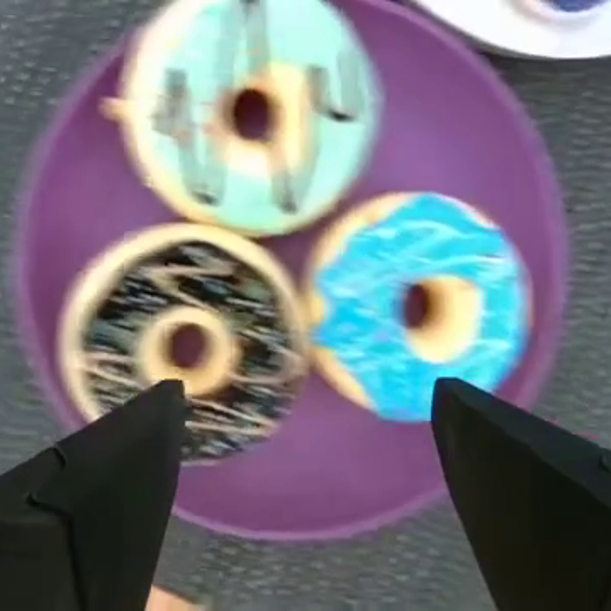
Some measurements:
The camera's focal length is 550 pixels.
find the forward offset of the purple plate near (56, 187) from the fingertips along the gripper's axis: Roughly 3.6 in.
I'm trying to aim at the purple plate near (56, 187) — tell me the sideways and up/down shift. The offset is 3.2 in to the left and 1.2 in up.
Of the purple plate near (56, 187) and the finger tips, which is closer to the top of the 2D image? The purple plate near (56, 187) is closer to the top edge than the finger tips.
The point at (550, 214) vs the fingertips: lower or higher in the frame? In the frame, the point at (550, 214) appears higher than the fingertips.
